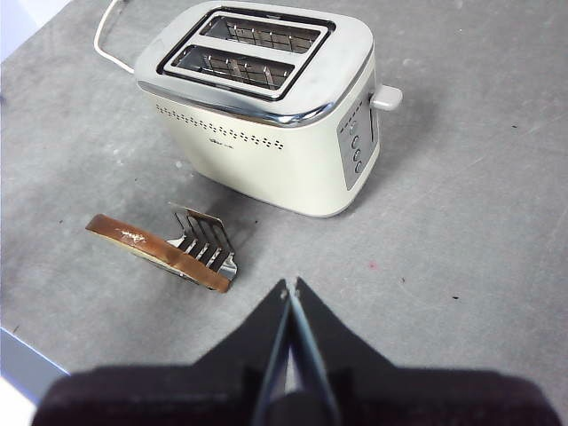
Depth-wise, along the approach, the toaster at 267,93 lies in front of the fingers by 271 millimeters.
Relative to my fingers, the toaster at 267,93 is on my left.
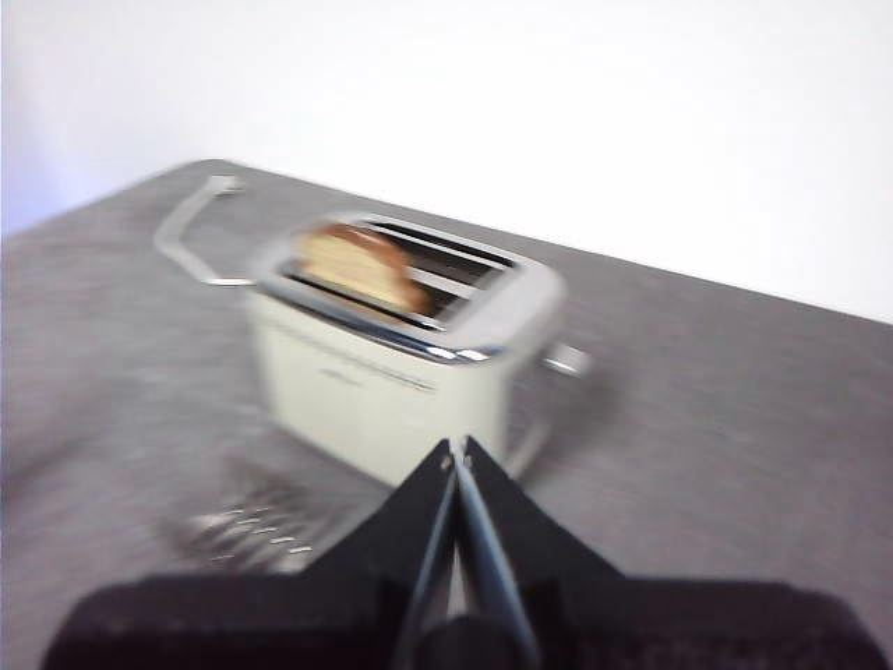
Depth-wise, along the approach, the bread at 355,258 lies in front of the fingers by 347 millimeters.
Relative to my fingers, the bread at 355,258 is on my left.
